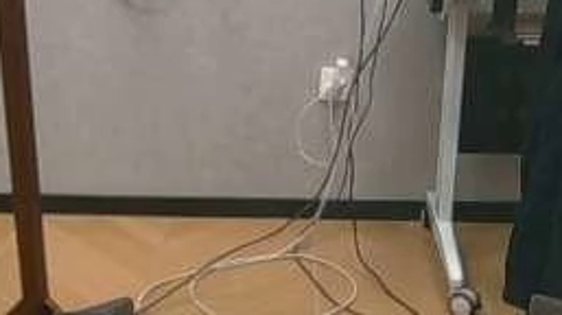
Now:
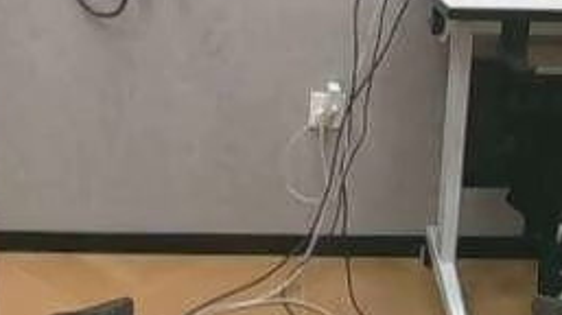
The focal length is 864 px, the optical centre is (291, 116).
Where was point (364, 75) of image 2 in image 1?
[369, 51]
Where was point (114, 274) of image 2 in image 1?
[142, 234]
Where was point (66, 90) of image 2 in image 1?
[98, 65]
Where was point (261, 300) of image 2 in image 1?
[275, 255]
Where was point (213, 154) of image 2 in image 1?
[231, 124]
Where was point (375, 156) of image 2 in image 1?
[379, 126]
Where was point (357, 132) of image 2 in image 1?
[363, 104]
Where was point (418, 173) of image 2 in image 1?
[419, 143]
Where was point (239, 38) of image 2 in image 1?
[256, 17]
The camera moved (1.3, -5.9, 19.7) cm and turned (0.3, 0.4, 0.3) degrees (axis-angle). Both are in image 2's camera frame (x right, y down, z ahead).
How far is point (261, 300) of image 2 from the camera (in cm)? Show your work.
In image 1: (275, 255)
Lens distortion: small
With the camera's turn undone = (275, 255) rotated by (-0.3, -0.4, -0.3) degrees = (270, 260)
Disparity in y = 260 - 300 = -40 px
Pixels from centre = 260 - 116 = 144 px
Depth = (focal length * move down - pixels from centre * move ahead) / disparity = (864 * (-5.9) - 144 * 19.7) / (-40) = (-5097.6 - 2836.8) / (-40) = -7934.4 / (-40) = 198.4 cm
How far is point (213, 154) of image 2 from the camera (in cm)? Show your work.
In image 1: (231, 124)
Lens distortion: small
With the camera's turn undone = (231, 124) rotated by (-0.3, -0.4, -0.3) degrees = (225, 129)
Disparity in y = 129 - 154 = -25 px
Pixels from centre = 129 - 116 = 13 px
Depth = (focal length * move down - pixels from centre * move ahead) / disparity = (864 * (-5.9) - 13 * 19.7) / (-25) = (-5097.6 - 256.1) / (-25) = -5353.7 / (-25) = 214.1 cm
